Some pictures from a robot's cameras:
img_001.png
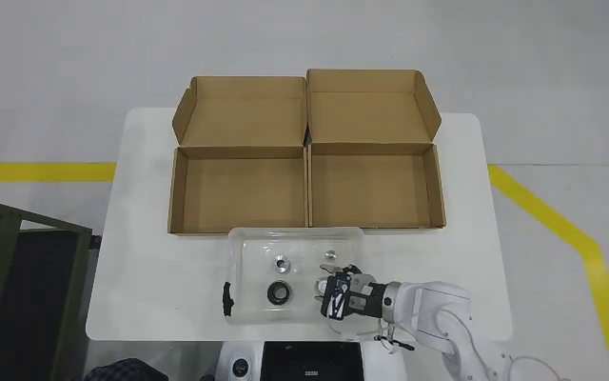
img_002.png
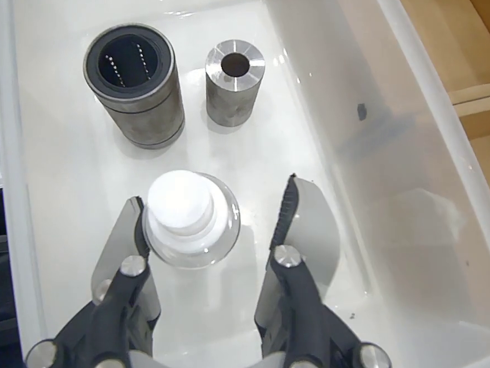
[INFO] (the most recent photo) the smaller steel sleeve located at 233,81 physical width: 3.6 cm
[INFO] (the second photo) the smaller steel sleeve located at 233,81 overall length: 5.9 cm
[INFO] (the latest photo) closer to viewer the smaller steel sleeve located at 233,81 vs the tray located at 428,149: The tray
